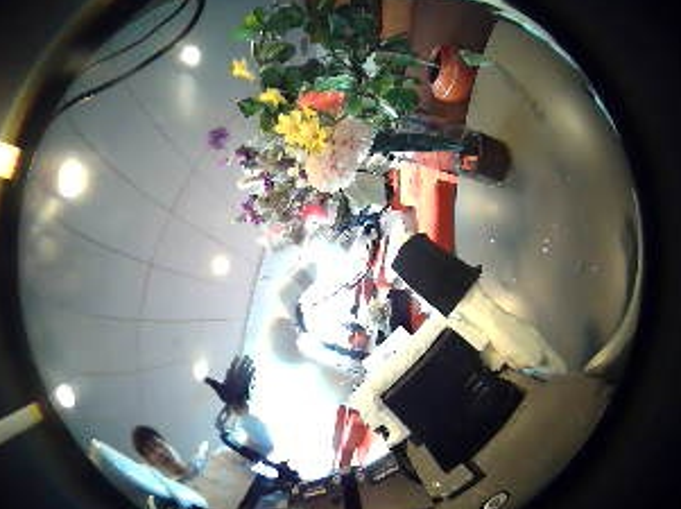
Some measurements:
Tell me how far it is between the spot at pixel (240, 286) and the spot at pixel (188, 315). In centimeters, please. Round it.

About 101cm, straight-line.

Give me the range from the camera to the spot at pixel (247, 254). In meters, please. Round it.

It's 2.55m away.

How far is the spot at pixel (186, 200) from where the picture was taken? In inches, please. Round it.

The spot at pixel (186, 200) sits about 52in away.

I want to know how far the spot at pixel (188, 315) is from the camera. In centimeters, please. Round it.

I'd estimate 144cm.

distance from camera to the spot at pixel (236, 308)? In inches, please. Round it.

92in from the camera.

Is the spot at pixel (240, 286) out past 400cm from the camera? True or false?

False

